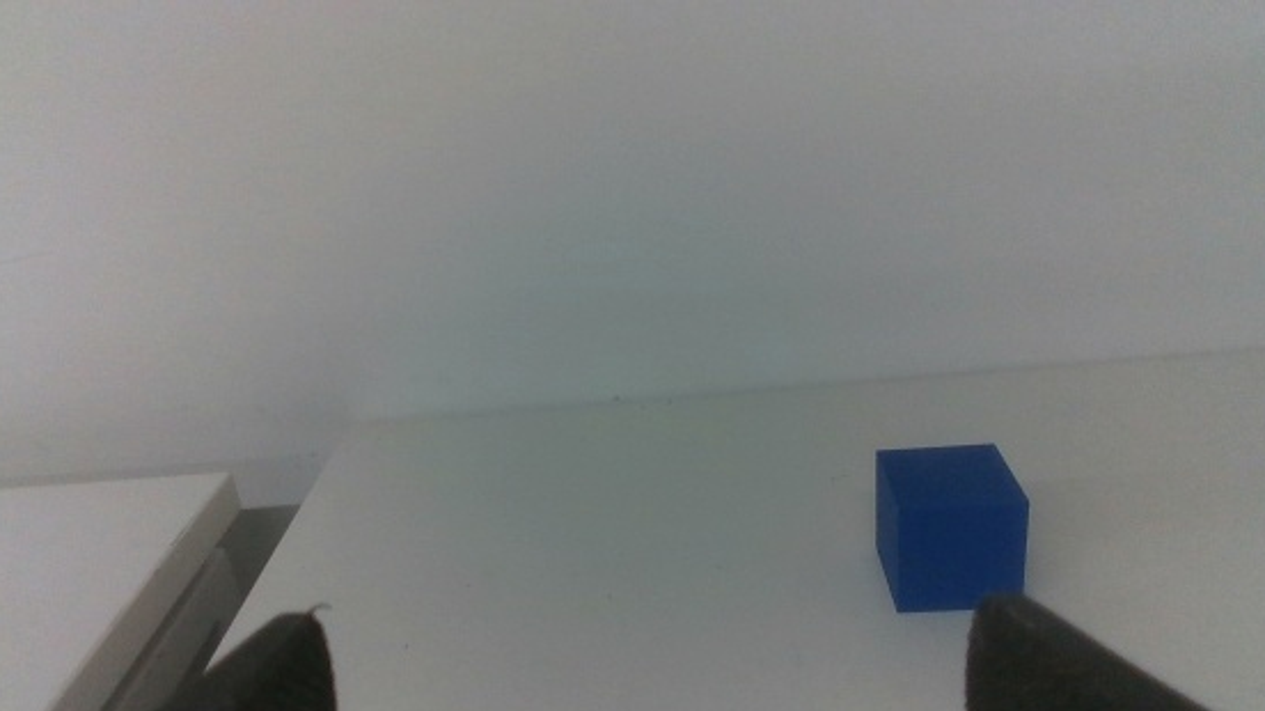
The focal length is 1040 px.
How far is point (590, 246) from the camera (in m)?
0.602
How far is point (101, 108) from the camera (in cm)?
57.6
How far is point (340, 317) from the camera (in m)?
0.626
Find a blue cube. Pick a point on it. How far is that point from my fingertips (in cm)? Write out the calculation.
Where the fingertips would meet: at (650, 684), depth: about 11.9 cm
Blue cube: at (949, 526), depth: about 40.0 cm
Forward = object depth - fingertip depth = 40.0 - 11.9 = 28.1 cm
Right of the fingertips: about 12.4 cm
Down from the fingertips: about 1.2 cm
Total distance = sqrt(forward^2 + right^2 + down^2) = sqrt(28.1^2 + 12.4^2 + 1.2^2) = 30.7 cm
